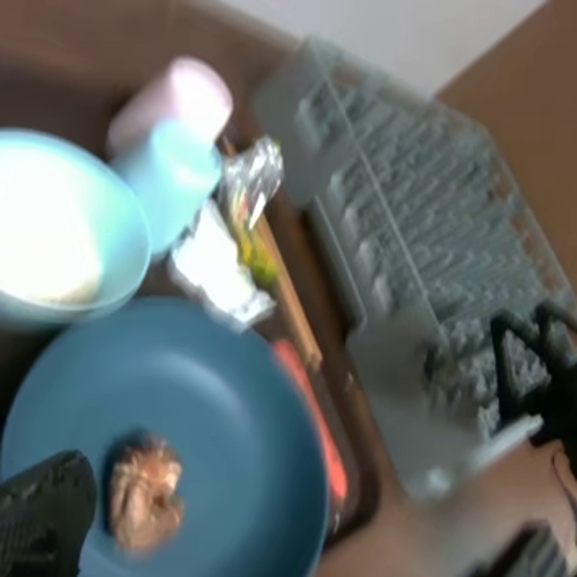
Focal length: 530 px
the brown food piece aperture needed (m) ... 0.036
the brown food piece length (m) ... 0.062
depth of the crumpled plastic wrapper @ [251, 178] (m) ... 0.487
